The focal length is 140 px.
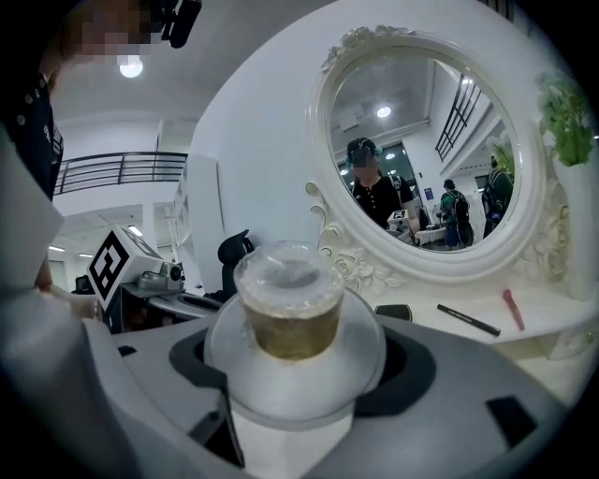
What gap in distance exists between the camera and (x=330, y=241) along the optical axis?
0.341 metres

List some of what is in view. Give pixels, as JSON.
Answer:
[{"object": "container", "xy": [287, 314]}]

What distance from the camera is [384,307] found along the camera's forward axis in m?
0.236

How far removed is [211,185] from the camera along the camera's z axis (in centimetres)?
98.0

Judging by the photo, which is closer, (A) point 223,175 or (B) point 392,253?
(B) point 392,253

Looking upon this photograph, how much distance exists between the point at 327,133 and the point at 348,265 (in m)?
0.341

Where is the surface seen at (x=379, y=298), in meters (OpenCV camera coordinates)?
(0.178, 0.125, 0.277)

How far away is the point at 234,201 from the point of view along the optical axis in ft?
2.773

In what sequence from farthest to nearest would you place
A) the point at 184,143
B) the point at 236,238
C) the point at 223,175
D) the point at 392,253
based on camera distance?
1. the point at 184,143
2. the point at 223,175
3. the point at 236,238
4. the point at 392,253

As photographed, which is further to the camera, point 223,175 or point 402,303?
point 223,175

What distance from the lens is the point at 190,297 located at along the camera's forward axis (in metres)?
0.142

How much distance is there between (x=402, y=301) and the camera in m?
0.244

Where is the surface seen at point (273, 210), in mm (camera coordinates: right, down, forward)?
(-108, -138, 592)

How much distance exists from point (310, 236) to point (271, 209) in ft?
0.774

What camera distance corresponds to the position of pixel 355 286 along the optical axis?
306 mm

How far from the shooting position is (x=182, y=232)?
1183 mm

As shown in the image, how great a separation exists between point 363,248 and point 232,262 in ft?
2.243

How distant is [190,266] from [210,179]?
0.930 meters
